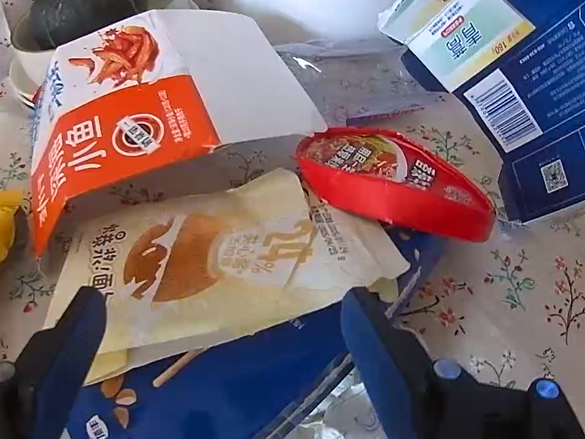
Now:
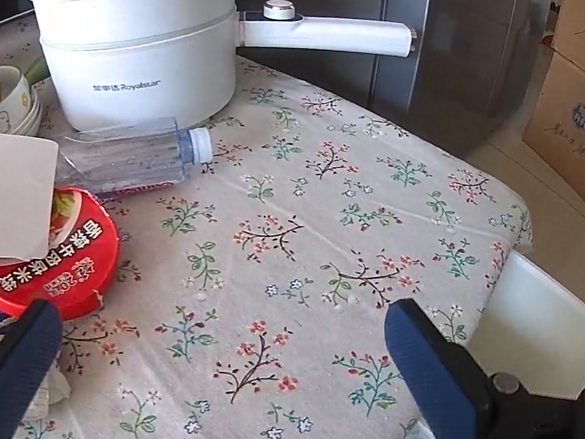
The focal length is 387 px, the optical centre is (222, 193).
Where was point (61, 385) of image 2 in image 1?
hidden
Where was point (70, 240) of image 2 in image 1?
hidden
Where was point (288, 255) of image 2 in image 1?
hidden
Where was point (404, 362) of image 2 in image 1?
on the gripper
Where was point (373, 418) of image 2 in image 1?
out of view
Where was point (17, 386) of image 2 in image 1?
on the gripper
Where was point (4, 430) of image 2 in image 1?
on the gripper
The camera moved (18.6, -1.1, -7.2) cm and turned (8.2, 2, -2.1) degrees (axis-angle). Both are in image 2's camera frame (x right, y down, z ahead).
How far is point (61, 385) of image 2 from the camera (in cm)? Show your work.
In image 1: hidden, so can't triangulate
Depth by eye: about 20.6 cm
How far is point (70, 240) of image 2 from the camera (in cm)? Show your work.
In image 1: hidden, so can't triangulate
Depth by eye: about 27.6 cm
